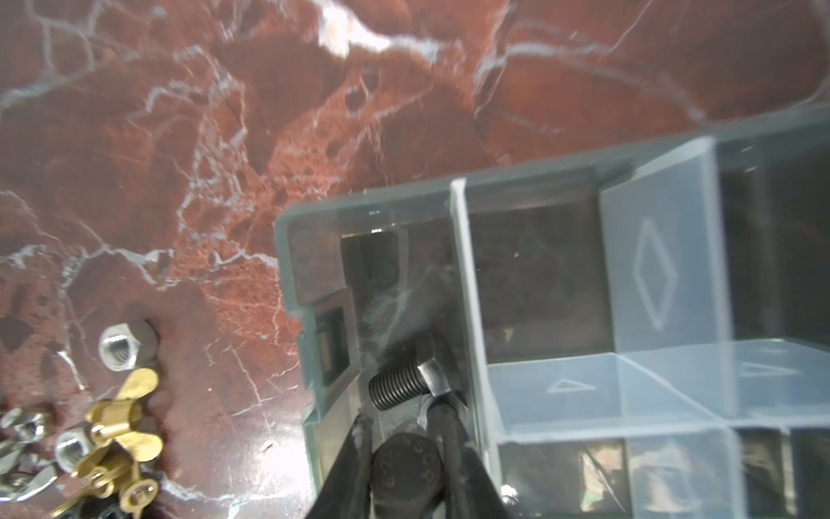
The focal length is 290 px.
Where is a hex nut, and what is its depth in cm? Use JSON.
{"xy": [128, 344], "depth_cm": 16.7}
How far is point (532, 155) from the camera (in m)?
0.138
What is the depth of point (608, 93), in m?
0.133
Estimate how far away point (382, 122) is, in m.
0.148
